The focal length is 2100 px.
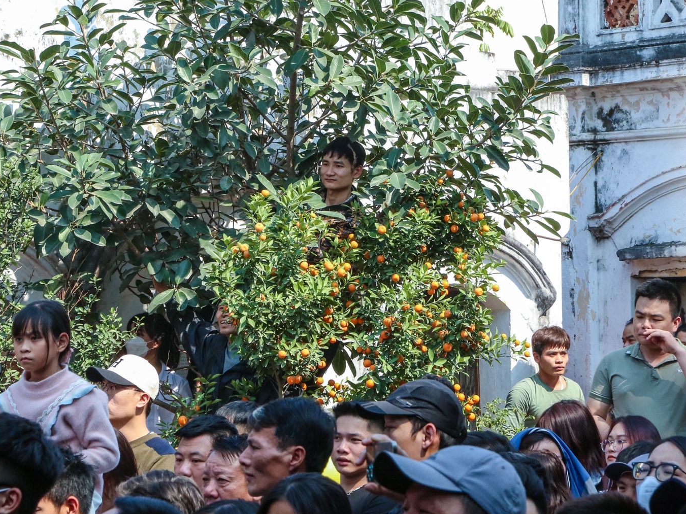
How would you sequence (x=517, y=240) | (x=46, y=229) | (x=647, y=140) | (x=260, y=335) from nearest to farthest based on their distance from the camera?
(x=260, y=335), (x=46, y=229), (x=517, y=240), (x=647, y=140)

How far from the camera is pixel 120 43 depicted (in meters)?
13.7

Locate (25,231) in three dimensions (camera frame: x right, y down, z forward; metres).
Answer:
(-1.89, -0.15, 12.54)

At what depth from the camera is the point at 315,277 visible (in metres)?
11.0

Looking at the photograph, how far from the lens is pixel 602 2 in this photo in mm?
23715

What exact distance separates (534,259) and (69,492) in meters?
10.6

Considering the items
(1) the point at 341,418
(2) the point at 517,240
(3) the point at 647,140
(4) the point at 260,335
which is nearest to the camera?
(1) the point at 341,418

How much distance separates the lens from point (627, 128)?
23055 mm

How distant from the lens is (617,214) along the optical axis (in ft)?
75.0

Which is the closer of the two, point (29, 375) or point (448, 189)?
point (29, 375)

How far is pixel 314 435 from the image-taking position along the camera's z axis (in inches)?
293

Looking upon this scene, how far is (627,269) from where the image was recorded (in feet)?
75.2

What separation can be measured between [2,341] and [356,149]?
238 centimetres

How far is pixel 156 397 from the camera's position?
12527mm

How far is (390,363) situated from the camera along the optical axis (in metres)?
11.1

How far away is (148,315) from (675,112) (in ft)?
32.2

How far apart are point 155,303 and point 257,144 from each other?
1381 millimetres

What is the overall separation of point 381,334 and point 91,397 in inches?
121

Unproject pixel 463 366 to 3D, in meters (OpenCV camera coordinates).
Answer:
(0.68, 0.62, 11.93)

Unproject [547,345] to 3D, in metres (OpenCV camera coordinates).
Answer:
(1.26, 0.55, 12.96)

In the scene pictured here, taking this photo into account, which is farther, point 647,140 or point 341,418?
point 647,140

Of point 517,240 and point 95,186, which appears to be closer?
point 95,186

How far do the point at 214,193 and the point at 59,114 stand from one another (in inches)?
51.4
